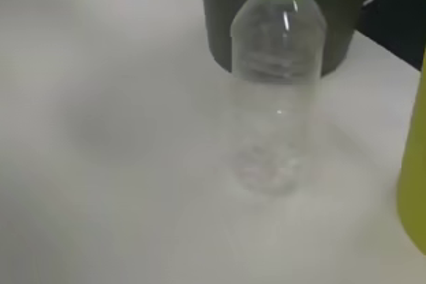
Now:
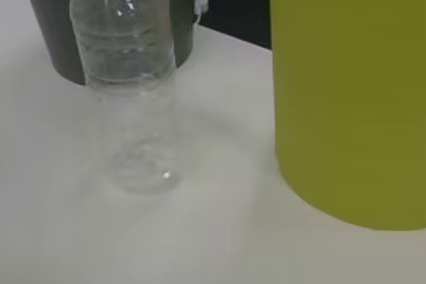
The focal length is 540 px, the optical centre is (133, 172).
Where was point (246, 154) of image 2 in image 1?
[367, 180]
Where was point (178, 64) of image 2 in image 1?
[325, 75]
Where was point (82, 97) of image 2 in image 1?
[229, 87]
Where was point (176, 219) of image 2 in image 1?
[284, 224]
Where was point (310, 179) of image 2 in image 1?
[420, 224]
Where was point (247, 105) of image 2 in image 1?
[384, 130]
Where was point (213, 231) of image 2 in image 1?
[314, 245]
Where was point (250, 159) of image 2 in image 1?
[370, 185]
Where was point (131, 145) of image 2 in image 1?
[259, 151]
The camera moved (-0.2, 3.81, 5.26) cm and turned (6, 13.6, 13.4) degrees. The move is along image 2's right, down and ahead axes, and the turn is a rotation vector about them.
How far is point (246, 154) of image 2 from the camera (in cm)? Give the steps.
Same point in image 1: (367, 180)
Lens distortion: small
Corrected for the turn = (367, 180) rotated by (-6, -13.6, -13.4) degrees = (230, 197)
Disparity in y = 197 - 154 = 43 px
Pixels from centre = 197 - 172 = 25 px
Depth = (focal length * move down - pixels from centre * move ahead) / disparity = (540 * 3.81 - 25 * 5.26) / 43 = (2057.4 - 131.5) / 43 = 1925.9 / 43 = 44.8 cm
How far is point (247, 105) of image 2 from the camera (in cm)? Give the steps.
Same point in image 1: (384, 130)
Lens distortion: small
Corrected for the turn = (384, 130) rotated by (-6, -13.6, -13.4) degrees = (232, 149)
Disparity in y = 149 - 105 = 44 px
Pixels from centre = 149 - 172 = -23 px
Depth = (focal length * move down - pixels from centre * move ahead) / disparity = (540 * 3.81 - (-23) * 5.26) / 44 = (2057.4 - (-120.98)) / 44 = 2178.38 / 44 = 49.5 cm
